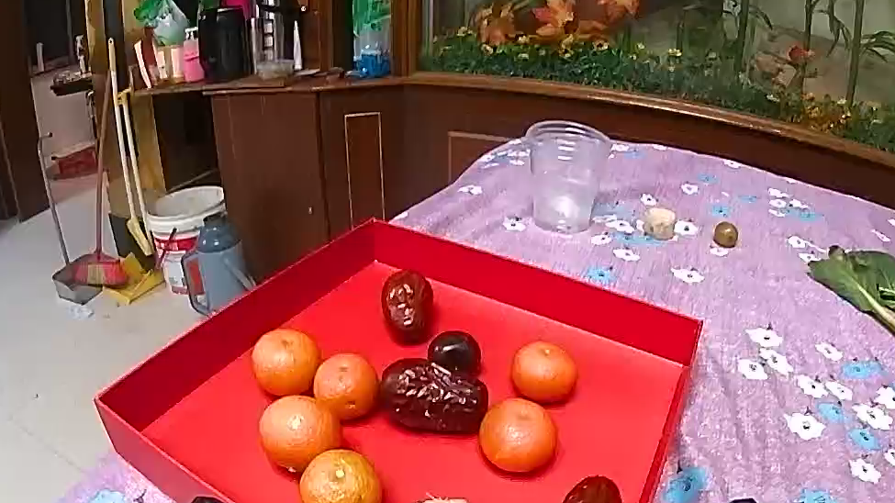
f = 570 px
> Length of the straight line joining the red tray at pixel (179, 416) and the date at pixel (423, 396)? [centimeters]
13.0 centimetres
> What size is the date at pixel (423, 396) along its longest edge? [centimeters]
5.1 centimetres
> What gripper opening do I need for the date at pixel (423, 396)? [centimeters]
3.2 centimetres
> Given the date at pixel (423, 396) and the dark round fruit at pixel (454, 350), return the one farther from the camera.
the dark round fruit
